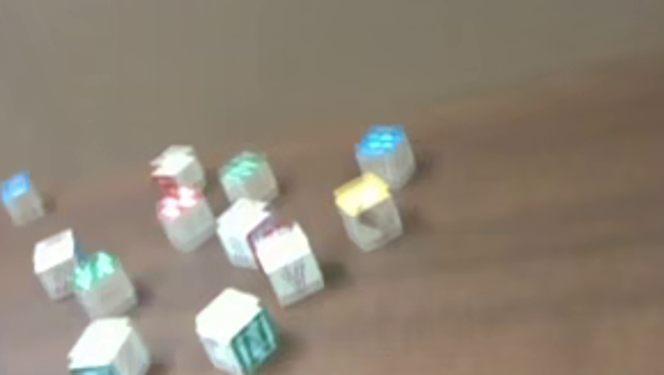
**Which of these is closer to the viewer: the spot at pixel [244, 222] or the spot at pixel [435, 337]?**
the spot at pixel [435, 337]

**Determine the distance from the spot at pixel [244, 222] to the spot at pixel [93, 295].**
approx. 11.4 centimeters

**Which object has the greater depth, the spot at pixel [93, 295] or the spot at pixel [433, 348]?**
the spot at pixel [93, 295]

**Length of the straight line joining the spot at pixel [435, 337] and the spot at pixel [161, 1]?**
approx. 39.6 centimeters

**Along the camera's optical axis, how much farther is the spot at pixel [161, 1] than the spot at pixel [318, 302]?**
approx. 18.2 centimeters

